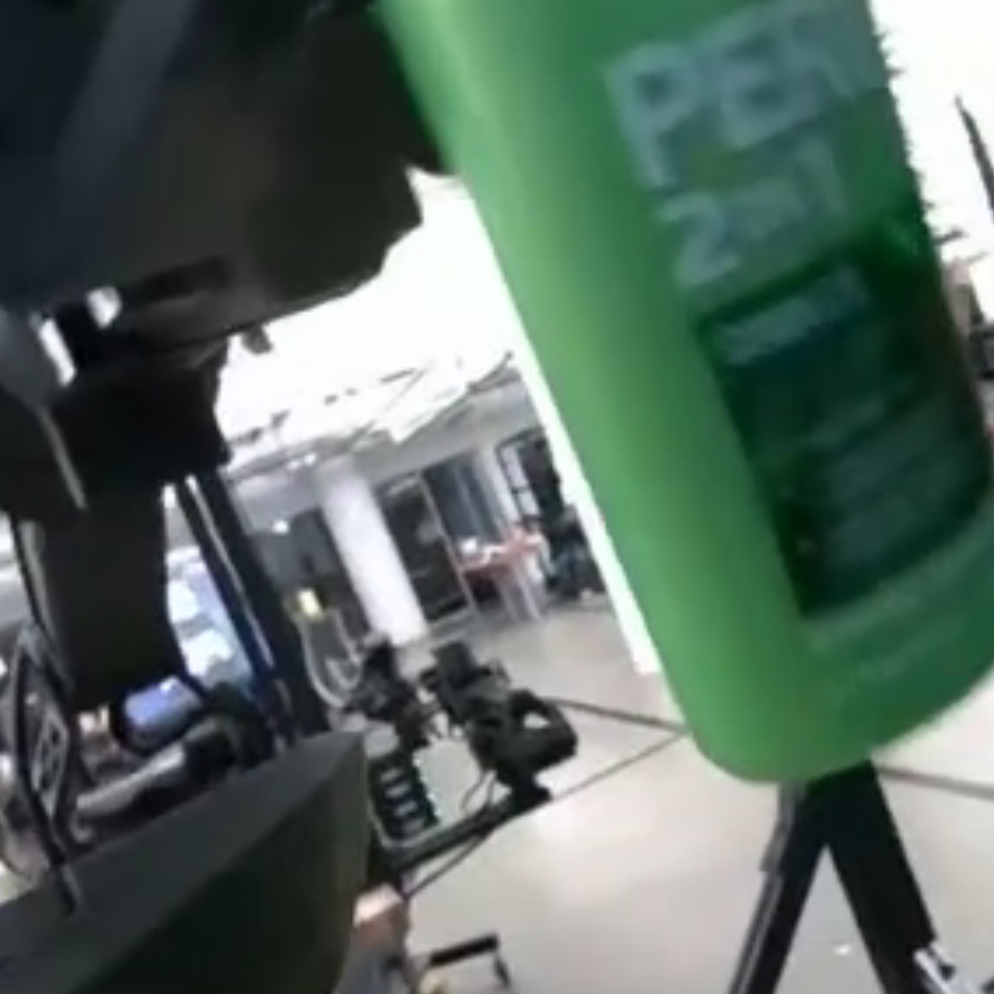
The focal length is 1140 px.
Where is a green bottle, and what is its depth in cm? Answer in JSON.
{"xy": [656, 110], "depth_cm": 8.6}
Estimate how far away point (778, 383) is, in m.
0.094
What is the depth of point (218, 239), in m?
0.126
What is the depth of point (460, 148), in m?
0.091
